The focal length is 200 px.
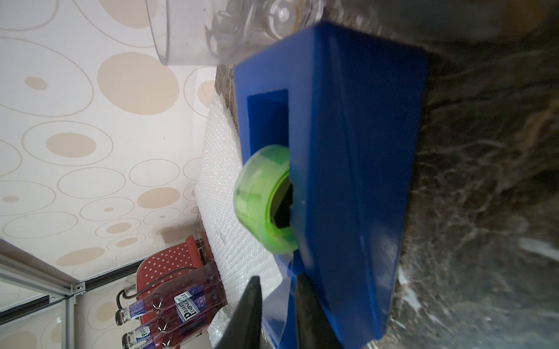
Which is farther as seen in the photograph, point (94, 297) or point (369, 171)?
point (94, 297)

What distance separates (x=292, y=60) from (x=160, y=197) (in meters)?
0.608

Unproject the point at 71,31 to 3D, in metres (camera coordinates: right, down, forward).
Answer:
(-0.239, -0.153, 0.225)

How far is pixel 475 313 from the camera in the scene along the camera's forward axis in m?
0.087

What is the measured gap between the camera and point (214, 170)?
339 millimetres

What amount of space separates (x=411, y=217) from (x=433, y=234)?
0.011m

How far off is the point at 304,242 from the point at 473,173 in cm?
7.4

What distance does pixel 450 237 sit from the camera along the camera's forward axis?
90 millimetres

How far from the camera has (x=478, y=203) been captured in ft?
0.261

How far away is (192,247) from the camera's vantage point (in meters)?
0.674

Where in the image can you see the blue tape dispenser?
(348,151)

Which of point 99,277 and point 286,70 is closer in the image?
point 286,70

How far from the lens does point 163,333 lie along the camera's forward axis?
1.474 ft

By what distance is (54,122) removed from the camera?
0.289 meters

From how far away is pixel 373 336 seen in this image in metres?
0.111

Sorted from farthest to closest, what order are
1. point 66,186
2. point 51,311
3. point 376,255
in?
point 51,311
point 66,186
point 376,255

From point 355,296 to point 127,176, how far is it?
1.678 ft

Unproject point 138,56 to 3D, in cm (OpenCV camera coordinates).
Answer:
(-19.6, -15.3, 27.3)
